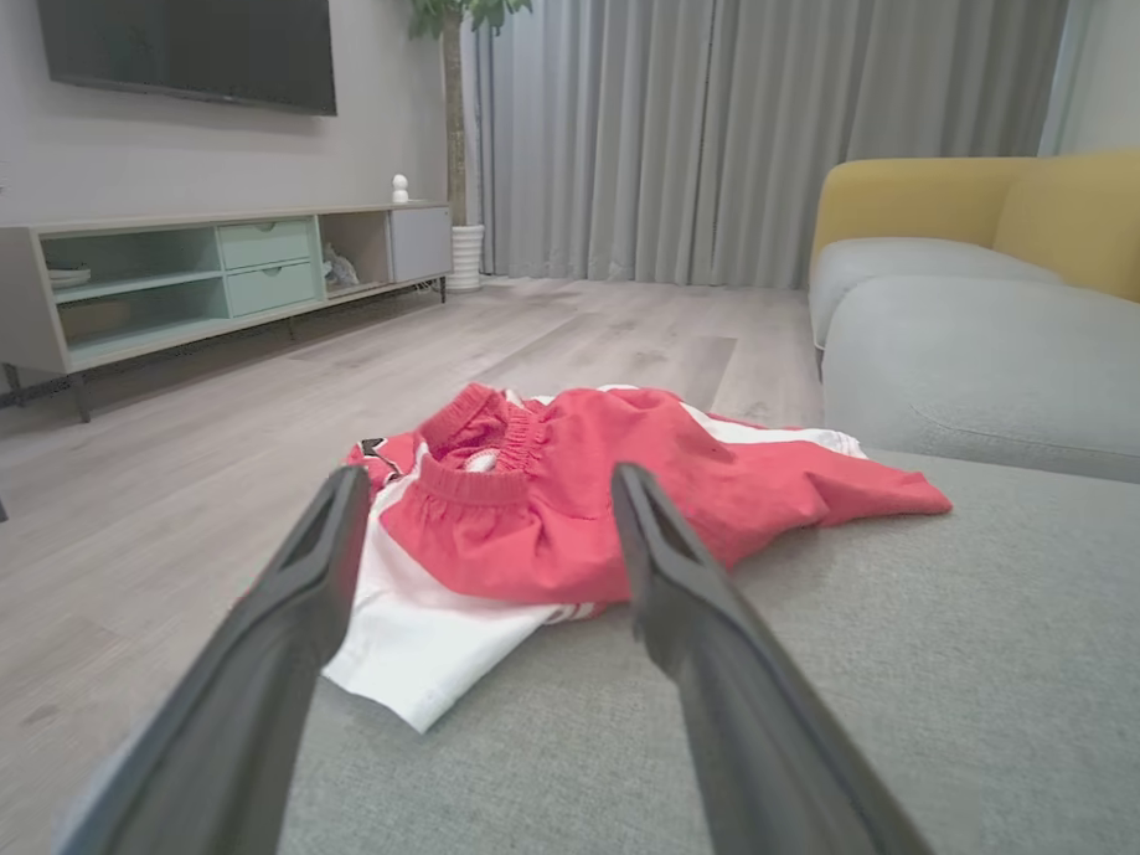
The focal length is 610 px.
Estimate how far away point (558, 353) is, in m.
2.23
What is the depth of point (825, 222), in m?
2.78
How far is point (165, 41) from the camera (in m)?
1.86
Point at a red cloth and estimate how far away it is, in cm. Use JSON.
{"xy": [506, 530], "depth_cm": 29.7}
